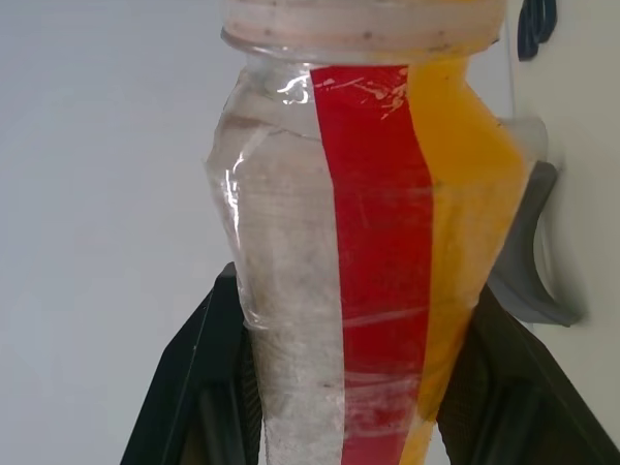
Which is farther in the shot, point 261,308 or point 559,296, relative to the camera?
point 559,296

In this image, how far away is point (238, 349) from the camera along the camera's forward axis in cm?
6.1

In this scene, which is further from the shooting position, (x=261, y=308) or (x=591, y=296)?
(x=591, y=296)

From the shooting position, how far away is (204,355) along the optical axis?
61 millimetres

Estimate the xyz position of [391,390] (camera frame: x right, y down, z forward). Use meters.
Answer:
(0.013, 0.025, 0.065)

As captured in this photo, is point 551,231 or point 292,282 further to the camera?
point 551,231

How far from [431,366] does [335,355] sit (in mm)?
15

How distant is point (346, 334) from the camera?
6.1 centimetres

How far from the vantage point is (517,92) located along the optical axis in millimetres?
569

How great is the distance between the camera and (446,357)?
0.064 meters

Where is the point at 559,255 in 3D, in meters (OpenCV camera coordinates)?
(0.277, 0.026, 0.446)

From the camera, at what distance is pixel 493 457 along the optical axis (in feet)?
0.205

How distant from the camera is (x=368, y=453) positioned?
0.241 ft

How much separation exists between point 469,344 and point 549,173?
453 mm

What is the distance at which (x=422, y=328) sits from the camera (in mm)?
61

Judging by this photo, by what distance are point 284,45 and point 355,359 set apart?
0.049 metres

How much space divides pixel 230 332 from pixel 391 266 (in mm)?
27

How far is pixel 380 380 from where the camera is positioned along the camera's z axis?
0.211 ft

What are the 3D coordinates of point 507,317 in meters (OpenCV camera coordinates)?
(0.032, 0.014, 0.066)

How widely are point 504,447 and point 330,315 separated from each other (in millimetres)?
34
